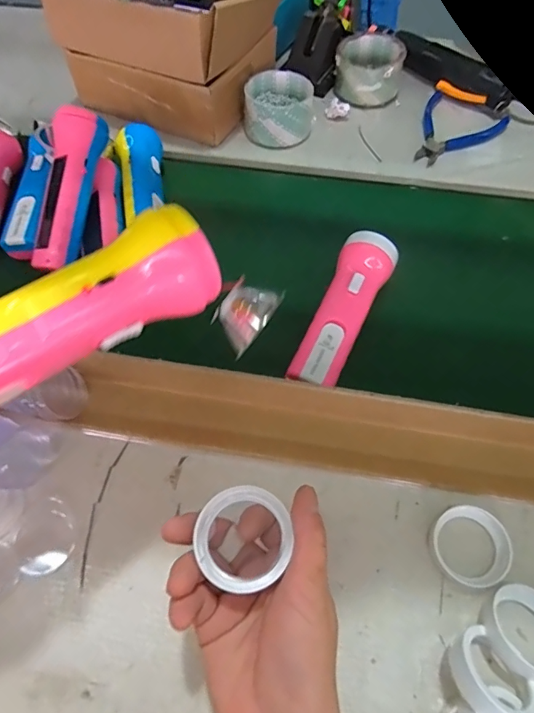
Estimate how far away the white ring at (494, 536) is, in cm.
34.0
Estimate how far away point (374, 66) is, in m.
0.610
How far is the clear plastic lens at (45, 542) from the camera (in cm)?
34.9
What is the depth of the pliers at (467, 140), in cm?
59.0
